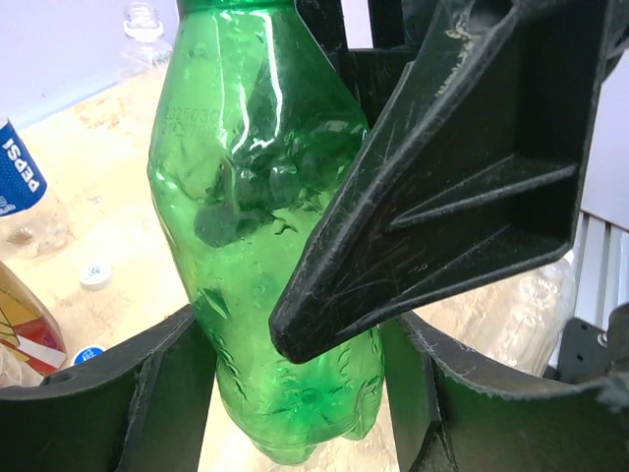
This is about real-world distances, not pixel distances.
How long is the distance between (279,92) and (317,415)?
0.091 meters

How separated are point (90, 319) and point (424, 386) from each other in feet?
1.218

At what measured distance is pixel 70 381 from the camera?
71 millimetres

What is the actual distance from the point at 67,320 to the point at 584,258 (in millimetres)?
594

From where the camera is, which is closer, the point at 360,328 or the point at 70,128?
the point at 360,328

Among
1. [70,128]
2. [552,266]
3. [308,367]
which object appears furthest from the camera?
[70,128]

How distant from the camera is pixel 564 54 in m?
0.076

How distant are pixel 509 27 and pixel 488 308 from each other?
40.5cm

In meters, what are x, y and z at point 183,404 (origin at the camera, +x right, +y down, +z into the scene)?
(-0.037, 0.045, 0.103)

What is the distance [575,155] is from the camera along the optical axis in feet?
0.279

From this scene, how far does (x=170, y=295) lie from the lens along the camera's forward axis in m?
0.387

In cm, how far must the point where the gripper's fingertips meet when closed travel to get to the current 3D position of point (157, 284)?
29.3

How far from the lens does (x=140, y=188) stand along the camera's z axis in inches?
18.64

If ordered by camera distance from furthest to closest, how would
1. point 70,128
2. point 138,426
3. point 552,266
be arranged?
1. point 70,128
2. point 552,266
3. point 138,426

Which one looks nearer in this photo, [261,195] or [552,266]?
[261,195]

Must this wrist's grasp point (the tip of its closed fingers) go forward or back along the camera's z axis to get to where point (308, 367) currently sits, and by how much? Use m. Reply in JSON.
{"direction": "back", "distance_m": 0.041}

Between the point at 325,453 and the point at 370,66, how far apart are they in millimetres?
299

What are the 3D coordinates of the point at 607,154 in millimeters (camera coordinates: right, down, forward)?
(360, -106, 475)

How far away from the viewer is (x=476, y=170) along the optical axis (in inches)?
3.40

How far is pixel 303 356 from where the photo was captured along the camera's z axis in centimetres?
8.5

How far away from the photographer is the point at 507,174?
88mm

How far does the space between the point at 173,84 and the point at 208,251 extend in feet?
0.119

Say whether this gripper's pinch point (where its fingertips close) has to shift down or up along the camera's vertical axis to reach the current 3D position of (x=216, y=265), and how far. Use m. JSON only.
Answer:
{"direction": "up", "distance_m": 0.018}

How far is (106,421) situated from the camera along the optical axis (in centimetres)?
6.6

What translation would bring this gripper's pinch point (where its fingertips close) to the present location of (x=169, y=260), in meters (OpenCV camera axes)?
(-0.155, -0.002, 0.265)

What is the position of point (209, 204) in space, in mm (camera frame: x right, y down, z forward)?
(-24, -8, 83)

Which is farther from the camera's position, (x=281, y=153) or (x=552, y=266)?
(x=552, y=266)
